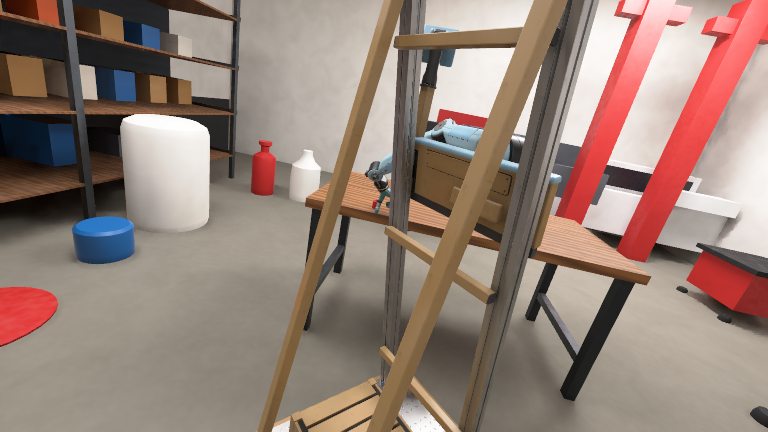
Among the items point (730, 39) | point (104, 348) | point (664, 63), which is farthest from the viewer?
point (664, 63)

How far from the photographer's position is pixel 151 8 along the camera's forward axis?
372.4 centimetres

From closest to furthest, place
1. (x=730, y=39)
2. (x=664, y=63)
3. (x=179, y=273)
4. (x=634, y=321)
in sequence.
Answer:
1. (x=179, y=273)
2. (x=634, y=321)
3. (x=730, y=39)
4. (x=664, y=63)

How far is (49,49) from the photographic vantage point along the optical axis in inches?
112.45

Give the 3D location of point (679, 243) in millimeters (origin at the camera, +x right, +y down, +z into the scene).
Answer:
(4283, 399, 4581)

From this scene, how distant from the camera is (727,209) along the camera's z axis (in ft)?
13.705

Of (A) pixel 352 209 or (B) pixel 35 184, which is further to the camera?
(B) pixel 35 184

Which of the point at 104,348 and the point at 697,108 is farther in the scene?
the point at 697,108

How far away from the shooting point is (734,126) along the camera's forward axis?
4603mm

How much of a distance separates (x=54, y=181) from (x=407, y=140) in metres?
2.984

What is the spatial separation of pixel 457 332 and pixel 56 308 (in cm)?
232.1

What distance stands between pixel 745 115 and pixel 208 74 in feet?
26.423

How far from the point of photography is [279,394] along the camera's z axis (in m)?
1.019

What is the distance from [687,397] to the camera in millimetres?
1986

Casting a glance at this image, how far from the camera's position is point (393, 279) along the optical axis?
3.730 ft

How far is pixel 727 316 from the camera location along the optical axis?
313.7 cm

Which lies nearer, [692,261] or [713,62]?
[713,62]

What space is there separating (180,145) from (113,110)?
748 mm

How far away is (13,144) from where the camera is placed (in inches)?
103.80

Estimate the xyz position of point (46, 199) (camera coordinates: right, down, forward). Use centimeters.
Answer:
(-302.4, -14.8, 283.1)

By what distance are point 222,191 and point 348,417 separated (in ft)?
11.501

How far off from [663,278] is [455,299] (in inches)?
127.41

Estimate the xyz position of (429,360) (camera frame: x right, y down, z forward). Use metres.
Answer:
(0.268, 0.852, 1.863)
